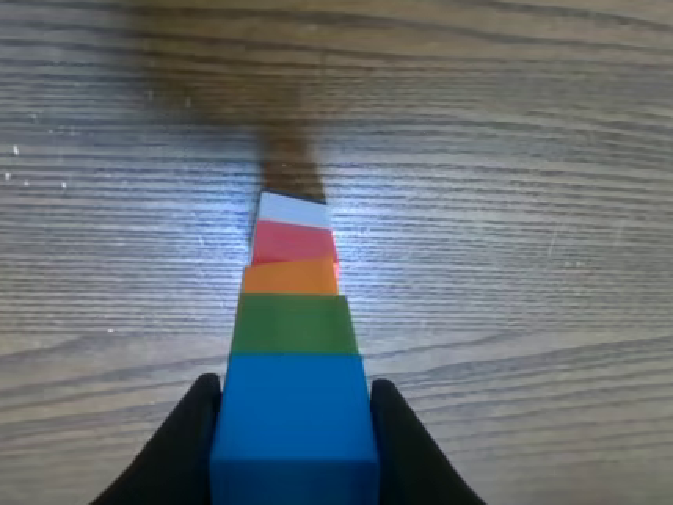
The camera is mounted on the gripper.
**Where do I need to move, side to side and up and down, to be pointing at the green cube near <294, 325>? A rough figure will do.**
0 mm left / 8 mm up

**In gripper-forward terms, how far away is the green cube near <294, 325> from the tips? A rough figure will do.**
15 mm

**How long is a straight line from the fingertips to the blue cube near <294, 408>? A rough figure will do.**
16 mm

